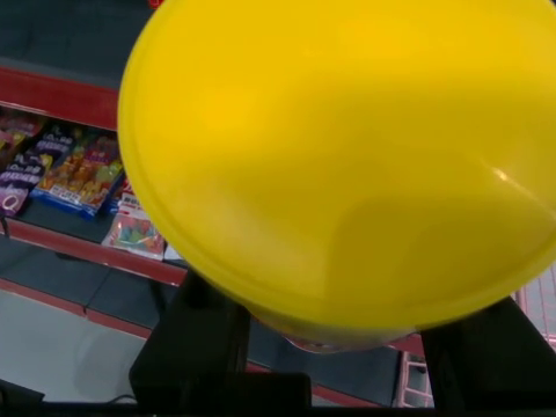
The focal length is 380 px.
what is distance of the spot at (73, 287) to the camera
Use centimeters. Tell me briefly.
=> Looks like 114.5 cm.
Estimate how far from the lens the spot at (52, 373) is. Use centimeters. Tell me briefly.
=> Depth: 110.4 cm.
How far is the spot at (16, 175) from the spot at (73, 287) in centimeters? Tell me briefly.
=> About 42.5 cm, straight-line.
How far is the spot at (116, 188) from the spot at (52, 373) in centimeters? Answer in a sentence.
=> My estimate is 65.8 cm.
